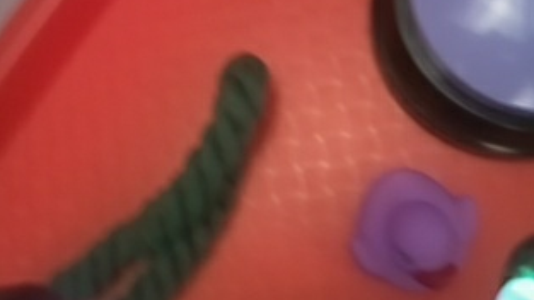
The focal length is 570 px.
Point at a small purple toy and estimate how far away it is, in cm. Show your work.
Position in the image: (415, 230)
Endpoints: (362, 206), (465, 257)
Size in pixels = sqrt((465 - 362)**2 + (257 - 206)**2) = 115 px
Actual size ~ 3.1 cm
Distance from the camera = focal length * actual size / size in pixels = 570 * 3.1 / 115 = 15.4 cm
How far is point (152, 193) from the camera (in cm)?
17.5
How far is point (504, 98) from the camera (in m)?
0.142
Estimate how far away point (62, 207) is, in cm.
17.6
